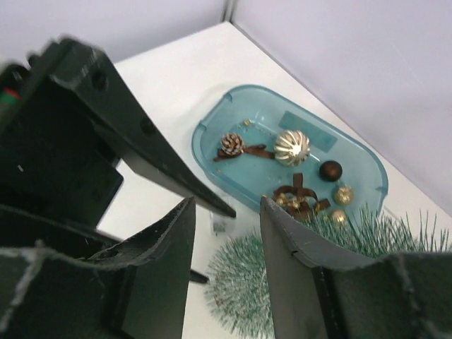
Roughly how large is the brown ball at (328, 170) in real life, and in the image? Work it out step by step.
Actual size ≈ 4.5 cm
Opposite edges: (319, 170), (342, 170)
Size in the image = 342 − 319 = 23 px
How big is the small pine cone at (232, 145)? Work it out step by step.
Actual size ≈ 4.4 cm
Opposite edges: (232, 133), (232, 155)
Size in the image = 155 − 133 = 22 px
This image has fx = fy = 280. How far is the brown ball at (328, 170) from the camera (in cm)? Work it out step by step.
Depth = focal length × actual size / size in the image = 280 × 4.5 / 23 = 54.8 cm
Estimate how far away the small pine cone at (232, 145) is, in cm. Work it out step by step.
Depth = focal length × actual size / size in the image = 280 × 4.4 / 22 = 56.0 cm
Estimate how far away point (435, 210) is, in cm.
63.4
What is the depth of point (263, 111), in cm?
61.6
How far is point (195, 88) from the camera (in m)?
0.657
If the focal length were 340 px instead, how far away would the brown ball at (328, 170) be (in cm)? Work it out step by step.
Depth = focal length × actual size / size in the image = 340 × 4.5 / 23 = 66.5 cm
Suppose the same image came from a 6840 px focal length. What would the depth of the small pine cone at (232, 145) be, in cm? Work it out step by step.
Depth = focal length × actual size / size in the image = 6840 × 4.4 / 22 = 1368.0 cm
